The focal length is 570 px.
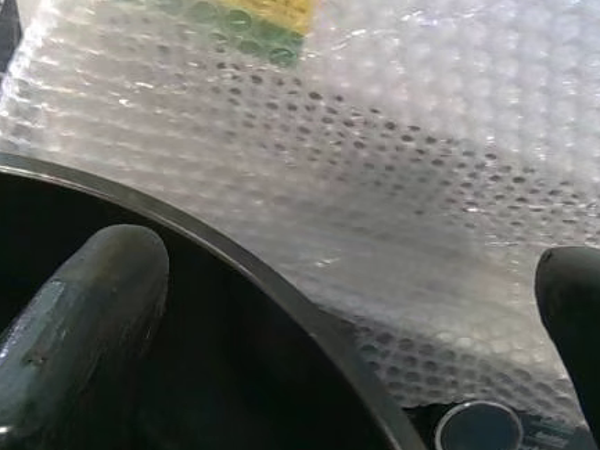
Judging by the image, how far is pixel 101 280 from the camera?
0.256 ft

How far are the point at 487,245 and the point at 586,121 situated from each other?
0.061 metres

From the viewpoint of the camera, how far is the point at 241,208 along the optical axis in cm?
21.7

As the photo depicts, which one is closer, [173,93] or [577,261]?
[577,261]

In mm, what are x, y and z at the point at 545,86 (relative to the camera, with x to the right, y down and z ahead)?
(75, -43, 169)

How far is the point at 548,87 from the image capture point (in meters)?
0.169

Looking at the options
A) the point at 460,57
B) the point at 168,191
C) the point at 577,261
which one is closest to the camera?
the point at 577,261

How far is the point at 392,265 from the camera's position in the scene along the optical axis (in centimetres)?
23.0

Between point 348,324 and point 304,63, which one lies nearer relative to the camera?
point 304,63

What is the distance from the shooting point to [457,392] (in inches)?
10.54

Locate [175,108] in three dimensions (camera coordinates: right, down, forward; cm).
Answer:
(-4.2, -4.0, 19.0)

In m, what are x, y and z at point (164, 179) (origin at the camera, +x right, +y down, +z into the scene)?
(-0.050, -0.017, 0.207)

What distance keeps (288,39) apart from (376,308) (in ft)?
0.410

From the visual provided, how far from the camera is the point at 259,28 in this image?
0.170 m

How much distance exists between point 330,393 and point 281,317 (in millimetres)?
27

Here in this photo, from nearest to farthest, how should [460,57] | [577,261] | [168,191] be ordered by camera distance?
1. [577,261]
2. [460,57]
3. [168,191]

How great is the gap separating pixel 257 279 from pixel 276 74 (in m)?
0.067

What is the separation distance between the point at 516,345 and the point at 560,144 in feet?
0.327

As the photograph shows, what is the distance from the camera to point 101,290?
76 millimetres

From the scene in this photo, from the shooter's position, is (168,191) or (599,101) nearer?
(599,101)

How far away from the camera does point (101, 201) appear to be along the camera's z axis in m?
0.195

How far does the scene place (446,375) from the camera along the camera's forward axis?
262 mm

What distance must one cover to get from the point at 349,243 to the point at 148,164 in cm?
8.3
